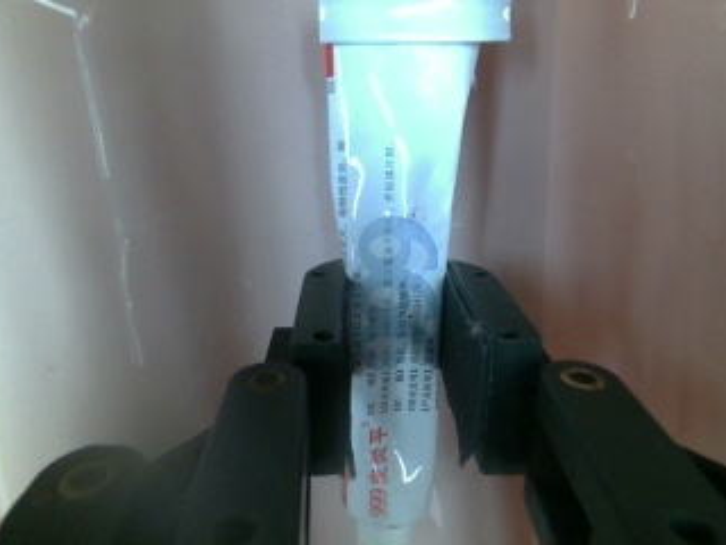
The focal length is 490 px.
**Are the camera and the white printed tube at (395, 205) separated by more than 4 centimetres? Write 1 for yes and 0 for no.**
1

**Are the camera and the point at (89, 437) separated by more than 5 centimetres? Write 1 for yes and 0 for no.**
1

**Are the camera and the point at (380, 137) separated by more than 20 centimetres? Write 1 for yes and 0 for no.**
0

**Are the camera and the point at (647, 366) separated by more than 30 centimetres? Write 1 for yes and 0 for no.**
0

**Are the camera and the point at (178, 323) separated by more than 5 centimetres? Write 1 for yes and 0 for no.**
1

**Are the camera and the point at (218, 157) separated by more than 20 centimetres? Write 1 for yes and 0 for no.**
0

